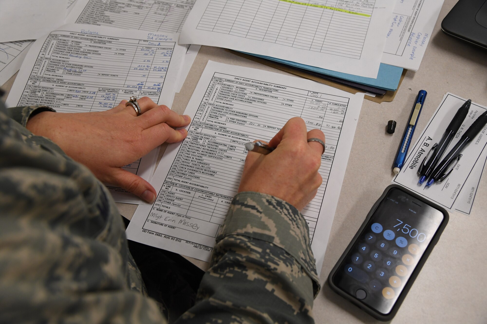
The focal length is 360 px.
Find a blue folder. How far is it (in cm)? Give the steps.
Position in the image: (381, 81)
Endpoints: (242, 51), (398, 81)
Size in pixels = sqrt((398 - 242)**2 + (81 - 51)**2) = 159 px
Real size ~ 22.3 cm
Distance from the camera = focal length * real size / size in pixels = 360 * 22.3 / 159 = 50.5 cm
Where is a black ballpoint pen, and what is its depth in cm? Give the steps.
Position in the image: (443, 143)
Endpoints: (417, 182), (470, 100)
Size in pixels = sqrt((470 - 417)**2 + (182 - 100)**2) = 98 px
Real size ~ 12.2 cm
Distance from the camera = focal length * real size / size in pixels = 360 * 12.2 / 98 = 44.8 cm
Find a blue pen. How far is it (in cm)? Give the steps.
Position in the image: (409, 132)
Endpoints: (395, 173), (423, 90)
Size in pixels = sqrt((423 - 395)**2 + (173 - 90)**2) = 88 px
Real size ~ 11.4 cm
Distance from the camera = focal length * real size / size in pixels = 360 * 11.4 / 88 = 46.6 cm
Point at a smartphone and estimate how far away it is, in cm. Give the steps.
Position in the image: (388, 252)
Endpoints: (355, 304), (420, 197)
Size in pixels = sqrt((420 - 355)**2 + (304 - 197)**2) = 125 px
Real size ~ 13.8 cm
Distance from the camera = focal length * real size / size in pixels = 360 * 13.8 / 125 = 39.7 cm
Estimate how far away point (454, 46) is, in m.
0.54
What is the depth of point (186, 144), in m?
0.50
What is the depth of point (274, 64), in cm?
55.3
